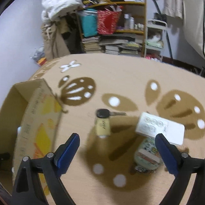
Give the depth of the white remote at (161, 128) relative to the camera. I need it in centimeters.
18.8 centimeters
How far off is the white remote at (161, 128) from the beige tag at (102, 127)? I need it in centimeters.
12.5 centimeters
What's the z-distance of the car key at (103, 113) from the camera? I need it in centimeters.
22.2 centimeters
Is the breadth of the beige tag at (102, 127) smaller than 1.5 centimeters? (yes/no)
No
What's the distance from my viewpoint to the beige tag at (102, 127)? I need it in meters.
0.208 meters
